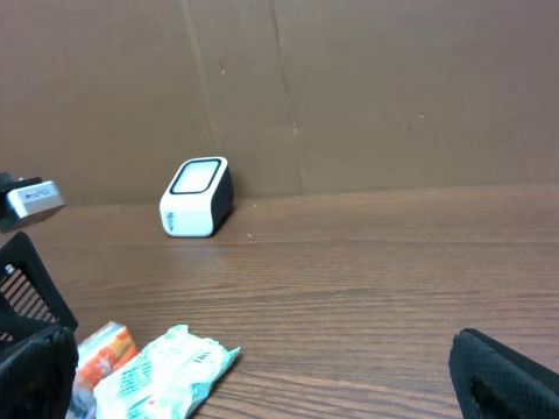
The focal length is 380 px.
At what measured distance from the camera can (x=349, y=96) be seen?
0.575 m

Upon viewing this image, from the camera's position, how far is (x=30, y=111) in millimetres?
773

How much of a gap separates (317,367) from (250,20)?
490mm

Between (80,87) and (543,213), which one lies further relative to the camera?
(80,87)

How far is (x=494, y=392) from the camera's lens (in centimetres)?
7.8

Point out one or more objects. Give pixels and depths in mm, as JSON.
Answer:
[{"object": "scanner", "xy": [196, 197], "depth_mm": 566}, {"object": "cardboard wall", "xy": [368, 93], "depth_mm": 566}]

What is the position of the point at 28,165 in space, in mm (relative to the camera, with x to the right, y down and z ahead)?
(-579, -101, 852)

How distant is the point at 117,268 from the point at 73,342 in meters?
0.479

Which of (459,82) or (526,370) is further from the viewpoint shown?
(459,82)

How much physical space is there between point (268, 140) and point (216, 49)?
16.7 centimetres

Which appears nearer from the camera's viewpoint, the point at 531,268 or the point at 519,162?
the point at 531,268

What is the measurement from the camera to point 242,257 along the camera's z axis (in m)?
0.503

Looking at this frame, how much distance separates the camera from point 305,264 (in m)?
0.463

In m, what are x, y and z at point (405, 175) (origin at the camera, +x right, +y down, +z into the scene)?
(0.201, -0.055, 0.605)

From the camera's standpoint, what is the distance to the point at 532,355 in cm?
29.6

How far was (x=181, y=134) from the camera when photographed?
0.686 meters

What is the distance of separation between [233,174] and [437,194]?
34.7 cm

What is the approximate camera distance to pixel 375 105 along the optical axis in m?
0.571
